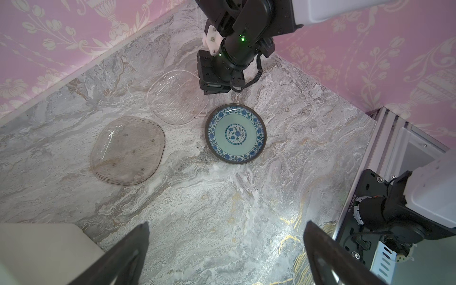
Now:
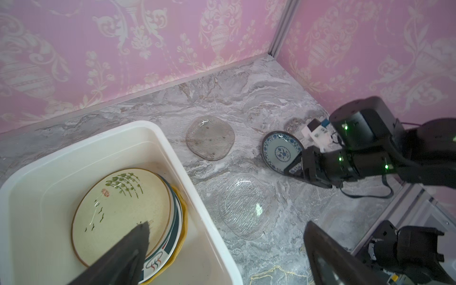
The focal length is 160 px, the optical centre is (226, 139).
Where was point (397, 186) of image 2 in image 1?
[371, 122]
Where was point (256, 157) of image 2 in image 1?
[202, 151]
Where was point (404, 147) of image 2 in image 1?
moved
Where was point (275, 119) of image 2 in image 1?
hidden
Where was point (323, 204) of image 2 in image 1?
[295, 180]
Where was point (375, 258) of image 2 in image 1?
[362, 223]
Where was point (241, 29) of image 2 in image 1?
out of view
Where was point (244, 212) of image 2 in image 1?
[201, 234]
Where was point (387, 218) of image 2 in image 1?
[367, 165]
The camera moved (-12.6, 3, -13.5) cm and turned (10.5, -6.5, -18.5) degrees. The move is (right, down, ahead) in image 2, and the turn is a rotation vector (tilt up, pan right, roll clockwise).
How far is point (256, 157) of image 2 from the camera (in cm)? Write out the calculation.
Same point in image 1: (202, 151)
Lens distortion: small
Corrected for the turn = (202, 151) rotated by (-10.5, 6.5, 18.5) degrees = (212, 175)
Shift in x = 212 - 256 = -44 px
Pixels from centre = 212 - 226 = -14 px
Depth = (focal length * move right - pixels from centre * move ahead) / shift = (160 * (-12.6) - (-14) * (-13.5)) / (-44) = (-2016 - 189) / (-44) = -2205 / (-44) = 50.1 cm
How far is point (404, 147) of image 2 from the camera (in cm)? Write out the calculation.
Same point in image 1: it moved, so can't triangulate
Depth by eye ≈ 23.5 cm
